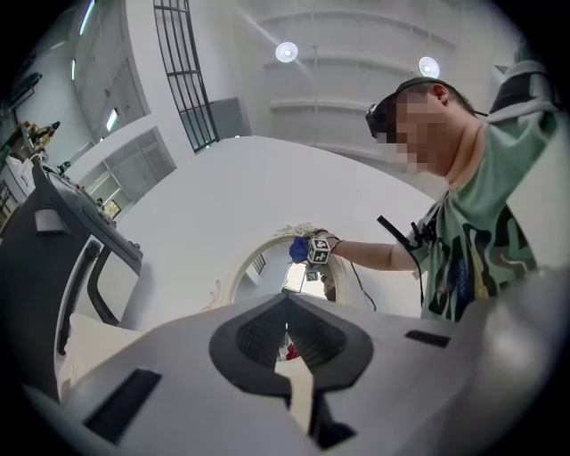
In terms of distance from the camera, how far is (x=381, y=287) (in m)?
0.518

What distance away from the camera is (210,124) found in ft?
7.592

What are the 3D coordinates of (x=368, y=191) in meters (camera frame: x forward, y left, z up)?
(0.965, -0.681, 0.289)

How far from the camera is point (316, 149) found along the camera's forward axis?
1.622m

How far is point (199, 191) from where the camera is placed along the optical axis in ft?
3.885

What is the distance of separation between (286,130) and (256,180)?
4159mm

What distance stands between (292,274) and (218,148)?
2544mm

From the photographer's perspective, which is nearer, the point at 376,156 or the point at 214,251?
the point at 214,251

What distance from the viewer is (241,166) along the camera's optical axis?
4.684 ft

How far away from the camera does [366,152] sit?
3807 mm

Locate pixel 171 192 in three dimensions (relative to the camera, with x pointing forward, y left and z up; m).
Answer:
(1.269, 1.308, 0.405)

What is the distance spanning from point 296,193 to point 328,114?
427.1 cm

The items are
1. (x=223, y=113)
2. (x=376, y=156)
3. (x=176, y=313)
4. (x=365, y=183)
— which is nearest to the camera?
(x=176, y=313)

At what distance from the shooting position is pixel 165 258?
70.3 cm

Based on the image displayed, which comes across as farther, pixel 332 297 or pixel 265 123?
pixel 265 123

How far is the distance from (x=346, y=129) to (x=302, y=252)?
15.676ft

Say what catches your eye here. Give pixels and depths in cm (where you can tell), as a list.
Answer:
- cloth (297, 250): 63.5 cm
- mirror (268, 267)

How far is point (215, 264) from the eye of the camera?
0.659 metres
